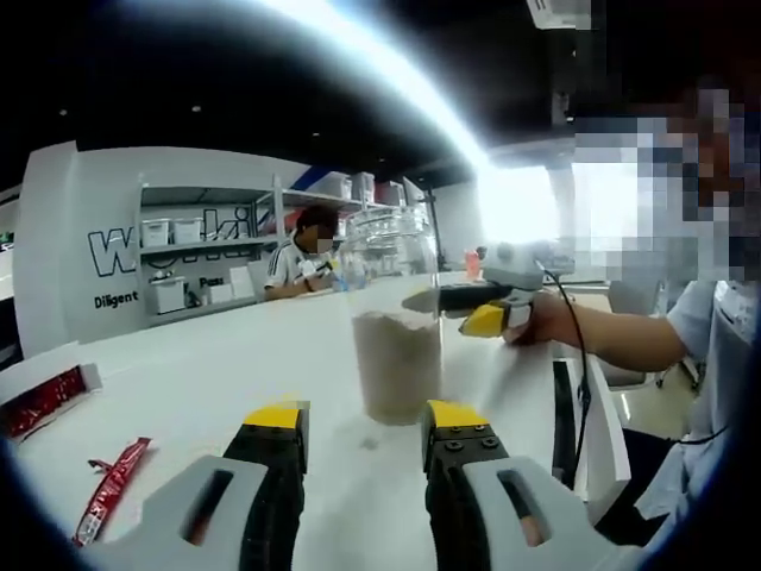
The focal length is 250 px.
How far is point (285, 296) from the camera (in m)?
1.287
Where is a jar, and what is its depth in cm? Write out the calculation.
Pixel: (387, 255)
Endpoints: (352, 319), (438, 312)
Apparent span = sqrt((438 - 352)^2 + (319 - 312)^2) = 86 px
Physical span: about 6.6 cm
Depth = focal length * physical span / apparent span = 250 * 6.6 / 86 = 19.2 cm
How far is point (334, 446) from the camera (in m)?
0.162
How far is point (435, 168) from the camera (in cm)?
457.3
